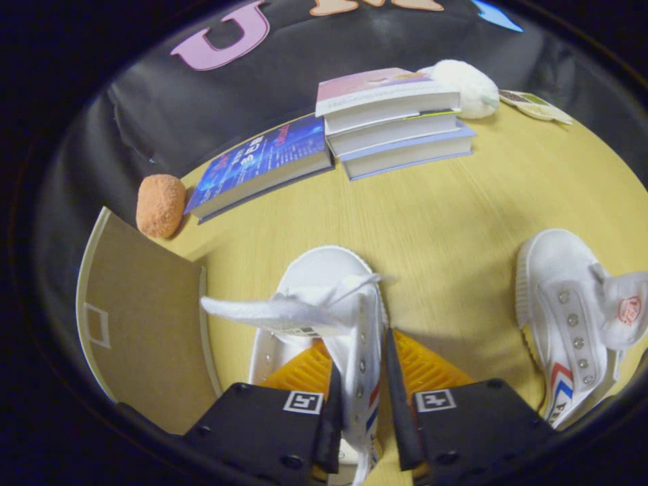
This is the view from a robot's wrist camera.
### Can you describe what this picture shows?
A gripper with two fingers is at a white canvas shoe on a light wooden table, with its matching shoe, some books and an open box or lid nearby.

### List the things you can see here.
Two white shoes, books, an orange fuzzy object, a white fluffy object, a tan box or lid, a table, cutout letters and a gripper.

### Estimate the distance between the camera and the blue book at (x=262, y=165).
Measured from the camera, the blue book at (x=262, y=165) is 0.290 m away.

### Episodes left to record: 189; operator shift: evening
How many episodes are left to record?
189 episodes

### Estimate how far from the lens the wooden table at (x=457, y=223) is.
The depth of the wooden table at (x=457, y=223) is 0.173 m.

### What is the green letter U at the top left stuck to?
The letter U is pinkish purple, not green, and it is on a black backdrop.

